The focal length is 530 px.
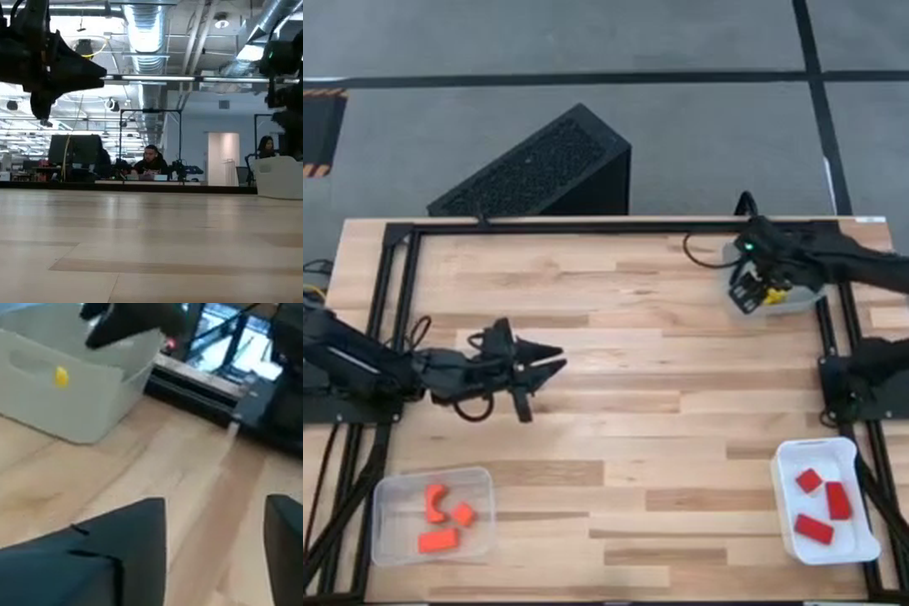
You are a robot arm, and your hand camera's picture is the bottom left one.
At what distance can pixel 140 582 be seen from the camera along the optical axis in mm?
77

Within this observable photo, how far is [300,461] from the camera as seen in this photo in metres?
0.609

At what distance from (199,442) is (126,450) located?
0.101m

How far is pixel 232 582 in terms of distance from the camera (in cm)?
37.9

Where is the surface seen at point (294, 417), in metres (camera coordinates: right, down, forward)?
(0.168, -0.043, 0.614)

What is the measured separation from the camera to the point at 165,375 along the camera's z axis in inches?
27.17

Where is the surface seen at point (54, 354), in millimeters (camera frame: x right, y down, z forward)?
(-83, -87, 456)

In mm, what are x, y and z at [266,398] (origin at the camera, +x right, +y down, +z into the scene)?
(151, -74, 688)

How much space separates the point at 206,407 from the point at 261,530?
8.75 inches

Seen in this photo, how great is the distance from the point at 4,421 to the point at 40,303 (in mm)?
168

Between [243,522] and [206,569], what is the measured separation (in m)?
0.086

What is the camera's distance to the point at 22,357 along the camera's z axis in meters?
0.467

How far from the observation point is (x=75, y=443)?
0.489 metres

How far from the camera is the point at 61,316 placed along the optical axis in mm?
625

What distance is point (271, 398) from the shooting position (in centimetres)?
62.9

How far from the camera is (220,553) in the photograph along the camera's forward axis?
0.407 m
